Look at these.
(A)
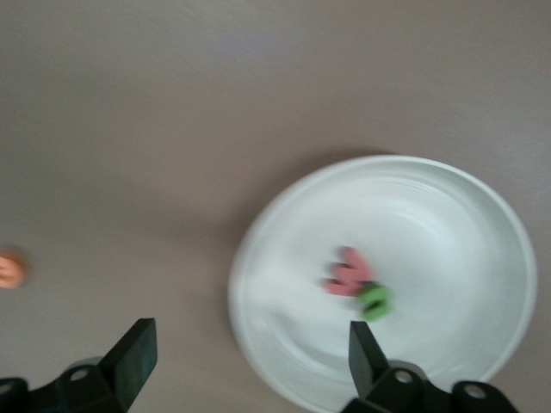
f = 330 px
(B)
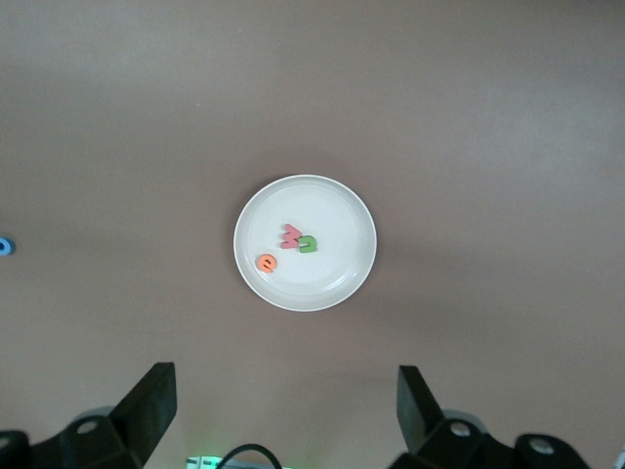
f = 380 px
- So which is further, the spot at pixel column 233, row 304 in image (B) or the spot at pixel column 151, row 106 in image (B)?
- the spot at pixel column 233, row 304 in image (B)
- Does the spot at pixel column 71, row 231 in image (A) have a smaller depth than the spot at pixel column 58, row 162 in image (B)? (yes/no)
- yes
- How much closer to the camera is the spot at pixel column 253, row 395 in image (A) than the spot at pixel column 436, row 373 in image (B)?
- 13.6 inches
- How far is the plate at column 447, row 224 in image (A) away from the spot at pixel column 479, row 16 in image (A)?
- about 5.1 inches
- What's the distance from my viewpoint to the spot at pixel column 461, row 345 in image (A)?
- about 9.5 inches
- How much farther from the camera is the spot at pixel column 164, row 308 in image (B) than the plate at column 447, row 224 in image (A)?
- 13.4 inches
